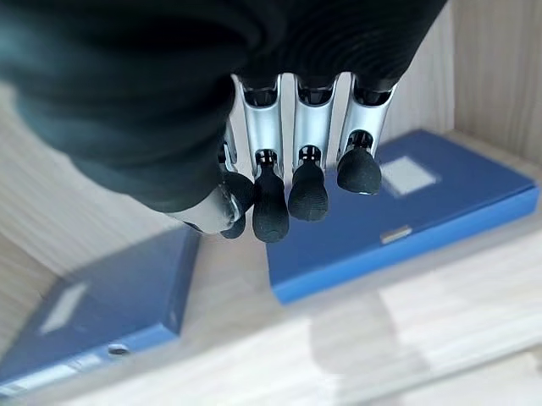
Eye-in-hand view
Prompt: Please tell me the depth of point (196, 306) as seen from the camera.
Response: 16 inches

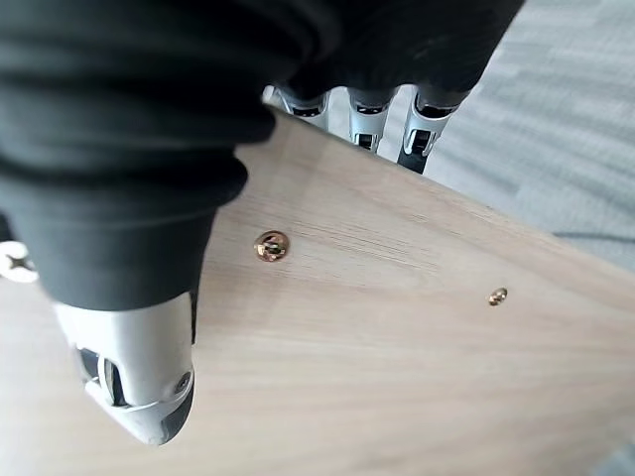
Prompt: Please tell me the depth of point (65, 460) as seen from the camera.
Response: 5 inches

